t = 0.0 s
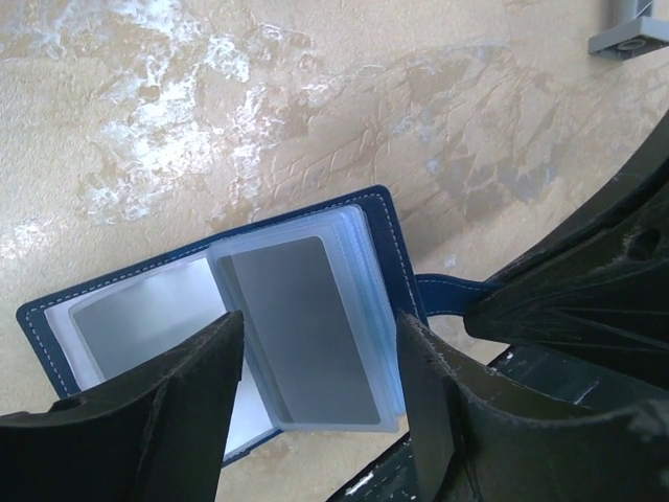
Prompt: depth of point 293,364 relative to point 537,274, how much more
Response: Roughly 1.7 in.

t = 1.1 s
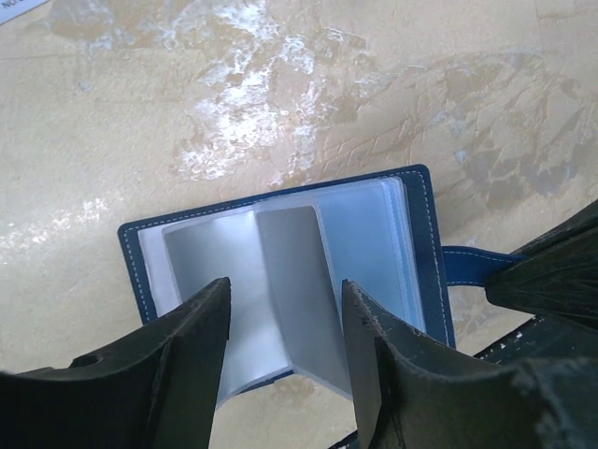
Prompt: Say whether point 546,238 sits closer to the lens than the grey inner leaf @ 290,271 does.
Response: Yes.

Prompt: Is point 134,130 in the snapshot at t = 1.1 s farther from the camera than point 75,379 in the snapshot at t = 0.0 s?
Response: Yes.

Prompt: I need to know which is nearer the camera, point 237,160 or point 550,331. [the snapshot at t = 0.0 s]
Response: Point 550,331.

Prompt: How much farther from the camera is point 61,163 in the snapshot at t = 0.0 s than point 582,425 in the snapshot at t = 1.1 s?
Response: 5.0 in.

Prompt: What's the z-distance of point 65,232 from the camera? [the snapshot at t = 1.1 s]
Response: Roughly 6.9 in.

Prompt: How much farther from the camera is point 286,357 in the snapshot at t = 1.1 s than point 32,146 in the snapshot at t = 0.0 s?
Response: 1.4 in.

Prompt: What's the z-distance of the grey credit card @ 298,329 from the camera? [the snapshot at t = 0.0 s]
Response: Roughly 6.7 in.

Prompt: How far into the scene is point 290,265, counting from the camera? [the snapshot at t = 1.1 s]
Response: Roughly 7.0 in.

